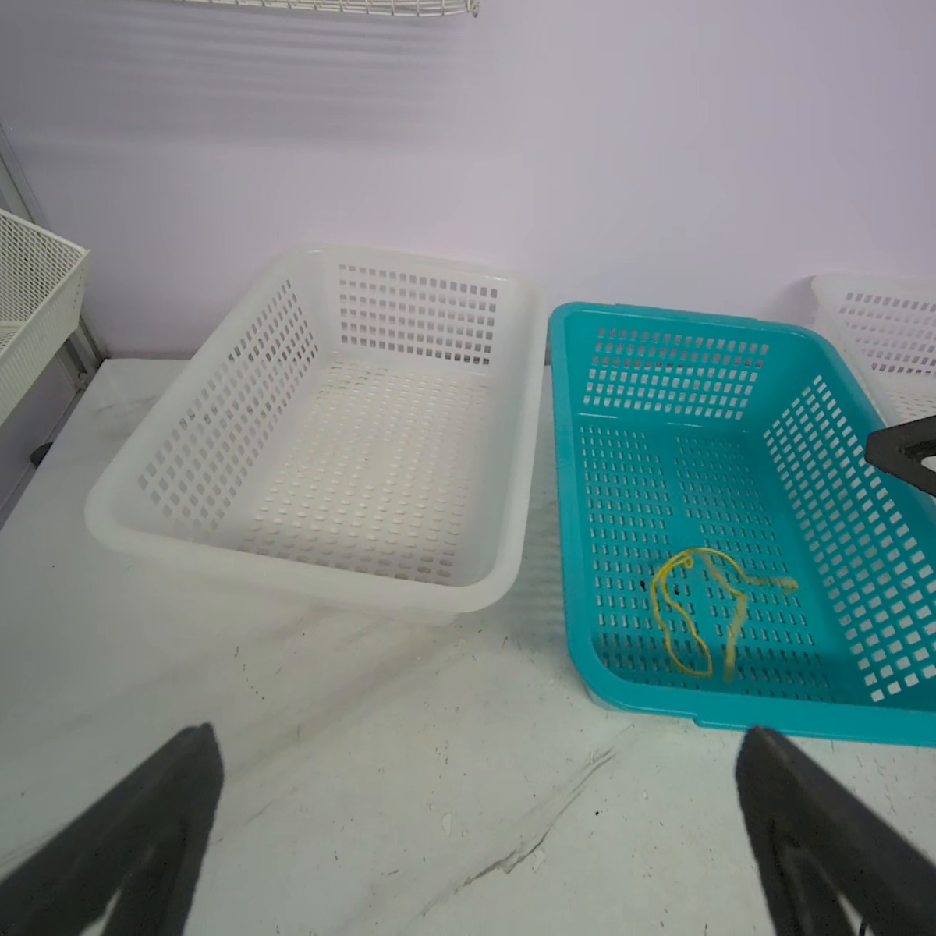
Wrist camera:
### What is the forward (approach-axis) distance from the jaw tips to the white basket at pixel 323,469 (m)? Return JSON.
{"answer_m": 0.356}

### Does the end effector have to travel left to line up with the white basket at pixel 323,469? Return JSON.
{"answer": true}

